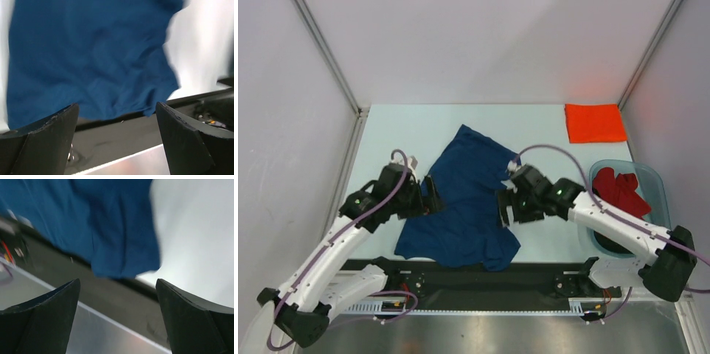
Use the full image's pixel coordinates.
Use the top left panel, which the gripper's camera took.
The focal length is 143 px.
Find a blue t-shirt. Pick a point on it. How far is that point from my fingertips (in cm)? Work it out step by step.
Where the fingertips would meet: at (116, 105), depth ≈ 14.9 cm
Blue t-shirt: at (91, 58), depth ≈ 28.9 cm
Ahead = object depth - fingertip depth = 28.9 - 14.9 = 14.0 cm
Right of the fingertips ≈ -5.3 cm
Down from the fingertips ≈ -8.0 cm
Distance = √(ahead² + right² + down²) = √(14.0² + (-5.3)² + (-8.0)²) = 17.0 cm
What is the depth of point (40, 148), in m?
0.08
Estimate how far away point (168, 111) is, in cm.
11.7
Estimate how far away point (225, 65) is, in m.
0.50
